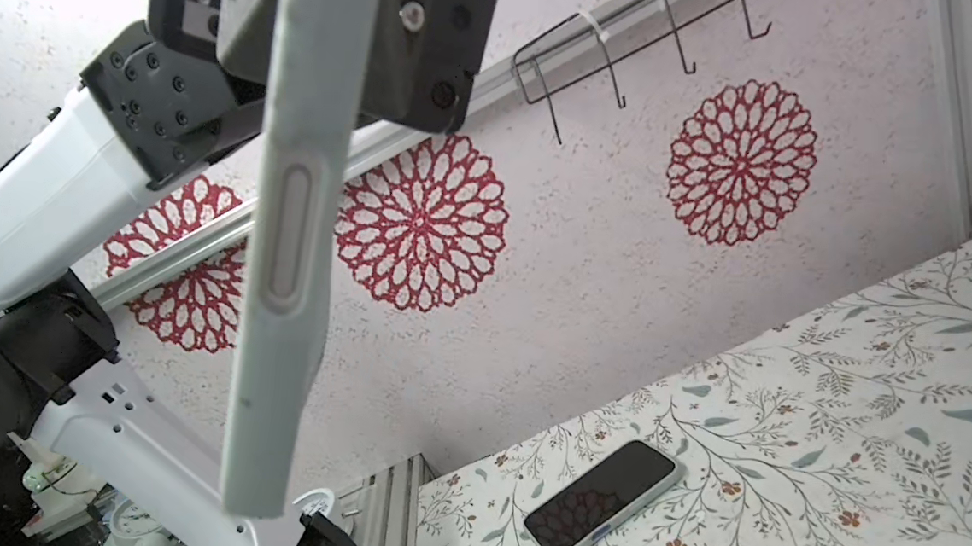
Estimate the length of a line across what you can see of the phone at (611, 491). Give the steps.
Real span ≈ 14.9 cm
Edges: (538, 544), (664, 453)
Apparent span = √((664 - 538)² + (544 - 453)²) = 155 px
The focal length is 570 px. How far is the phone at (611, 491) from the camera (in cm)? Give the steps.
Depth = focal length × real span / apparent span = 570 × 14.9 / 155 = 54.8 cm
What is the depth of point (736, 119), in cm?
64.4
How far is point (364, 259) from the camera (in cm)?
69.8
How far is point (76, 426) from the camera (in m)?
0.386
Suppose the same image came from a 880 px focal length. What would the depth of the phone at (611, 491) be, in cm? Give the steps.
Depth = focal length × real span / apparent span = 880 × 14.9 / 155 = 84.6 cm
